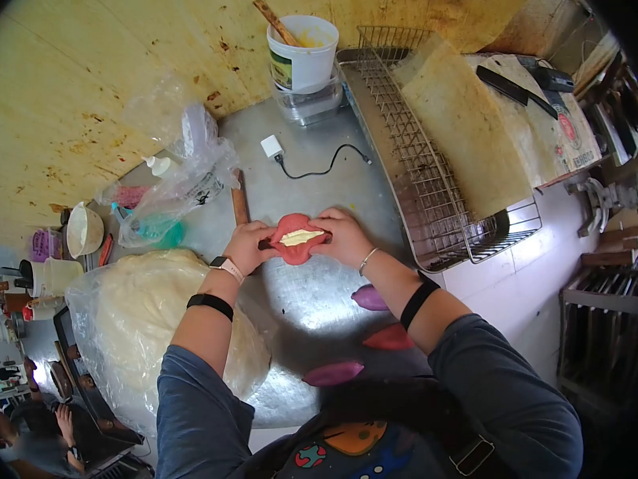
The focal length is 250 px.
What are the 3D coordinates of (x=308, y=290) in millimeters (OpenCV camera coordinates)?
(-20, 103, 488)

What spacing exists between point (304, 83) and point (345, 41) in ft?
0.61

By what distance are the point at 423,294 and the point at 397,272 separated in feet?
0.18

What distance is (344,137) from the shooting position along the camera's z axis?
0.51m

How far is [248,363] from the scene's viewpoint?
1.417ft

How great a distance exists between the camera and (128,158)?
526 millimetres

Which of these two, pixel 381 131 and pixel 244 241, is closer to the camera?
pixel 244 241

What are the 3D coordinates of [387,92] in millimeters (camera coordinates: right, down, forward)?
(166, -341, 483)

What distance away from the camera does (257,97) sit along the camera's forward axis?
52.6 cm

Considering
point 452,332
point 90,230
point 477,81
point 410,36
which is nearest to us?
point 452,332

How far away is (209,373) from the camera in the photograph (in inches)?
10.64

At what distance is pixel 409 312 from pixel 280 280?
26.6cm

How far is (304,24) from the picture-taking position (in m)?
0.33

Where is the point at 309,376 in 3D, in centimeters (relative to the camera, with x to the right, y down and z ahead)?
(-1.5, 28.2, 45.1)

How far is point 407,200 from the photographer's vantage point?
0.46m

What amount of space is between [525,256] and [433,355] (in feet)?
4.82

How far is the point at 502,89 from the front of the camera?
44.3 centimetres

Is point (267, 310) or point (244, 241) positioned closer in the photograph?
point (244, 241)

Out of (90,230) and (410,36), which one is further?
(90,230)

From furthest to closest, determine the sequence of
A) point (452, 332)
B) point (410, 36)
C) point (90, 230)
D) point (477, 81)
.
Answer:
point (90, 230) → point (410, 36) → point (477, 81) → point (452, 332)

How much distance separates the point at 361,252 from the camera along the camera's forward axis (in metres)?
0.41

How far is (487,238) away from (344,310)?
353 mm

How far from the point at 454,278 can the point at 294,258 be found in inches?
49.82
